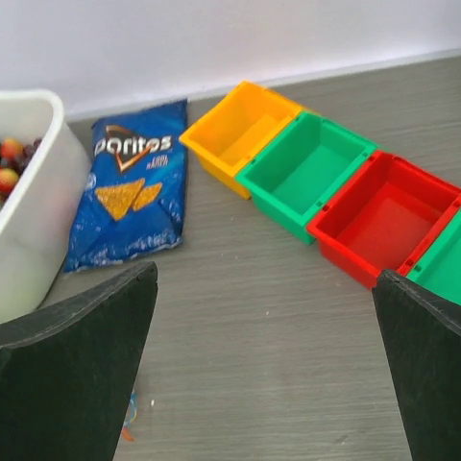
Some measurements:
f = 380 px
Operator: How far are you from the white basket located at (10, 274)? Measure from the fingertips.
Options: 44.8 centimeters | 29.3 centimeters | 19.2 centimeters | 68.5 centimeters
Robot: 44.8 centimeters
